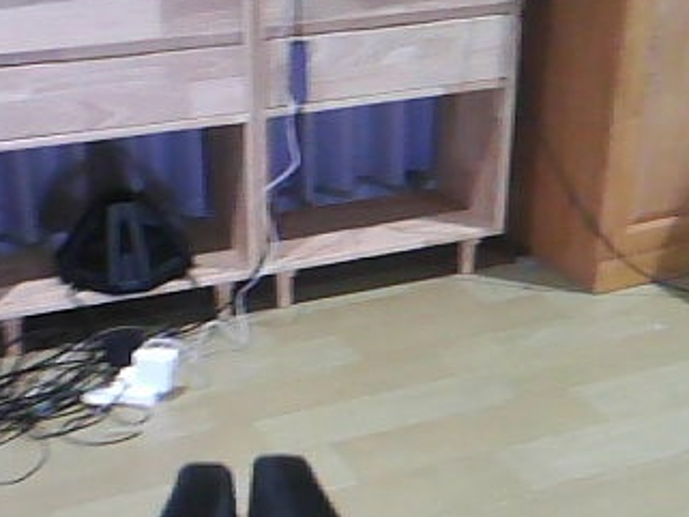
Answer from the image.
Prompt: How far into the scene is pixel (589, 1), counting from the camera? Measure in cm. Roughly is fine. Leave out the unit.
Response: 225

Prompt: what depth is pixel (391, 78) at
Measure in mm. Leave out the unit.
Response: 2187

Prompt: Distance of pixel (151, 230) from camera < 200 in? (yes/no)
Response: yes

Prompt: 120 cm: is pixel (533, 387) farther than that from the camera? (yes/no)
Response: yes

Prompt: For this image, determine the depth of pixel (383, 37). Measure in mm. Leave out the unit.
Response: 2145

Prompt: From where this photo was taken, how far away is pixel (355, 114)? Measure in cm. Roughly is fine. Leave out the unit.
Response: 261

